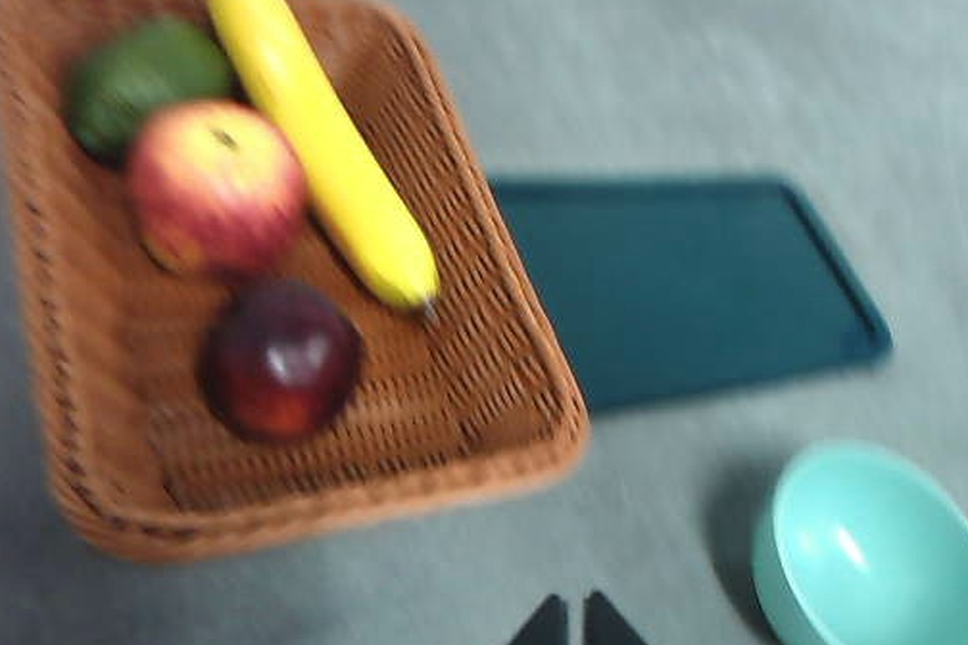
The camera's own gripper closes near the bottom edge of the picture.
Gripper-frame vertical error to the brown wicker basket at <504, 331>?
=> down 3.4 centimetres
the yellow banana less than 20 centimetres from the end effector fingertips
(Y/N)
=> N
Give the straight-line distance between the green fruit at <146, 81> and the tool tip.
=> ~36.1 centimetres
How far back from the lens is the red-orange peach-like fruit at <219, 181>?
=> ~34.9 centimetres
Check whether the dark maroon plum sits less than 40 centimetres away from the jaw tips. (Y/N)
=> Y
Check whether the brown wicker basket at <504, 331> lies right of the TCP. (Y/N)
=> N
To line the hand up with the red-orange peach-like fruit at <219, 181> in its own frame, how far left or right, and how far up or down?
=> left 14.3 centimetres / up 3.4 centimetres
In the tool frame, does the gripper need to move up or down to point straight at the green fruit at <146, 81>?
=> up
